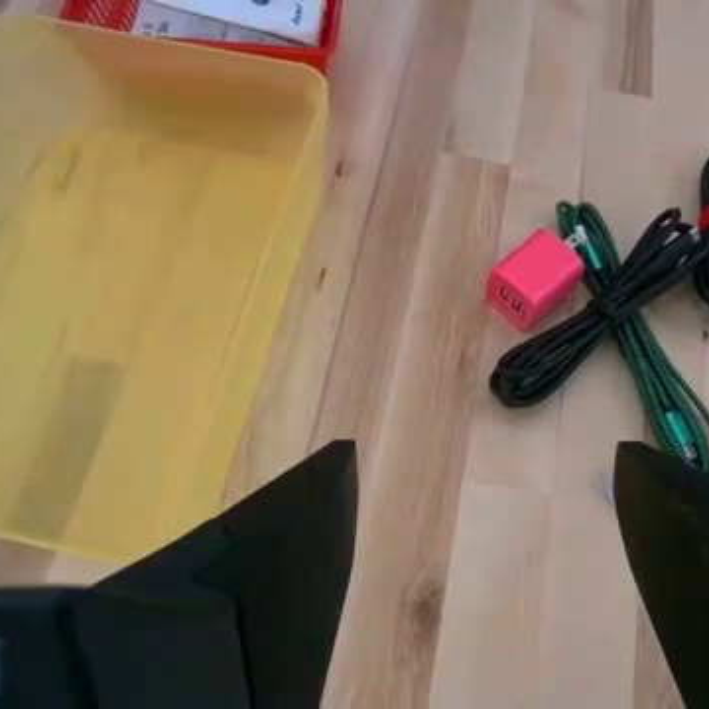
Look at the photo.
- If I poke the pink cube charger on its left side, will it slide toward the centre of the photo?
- No
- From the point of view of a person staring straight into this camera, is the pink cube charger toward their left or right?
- Left
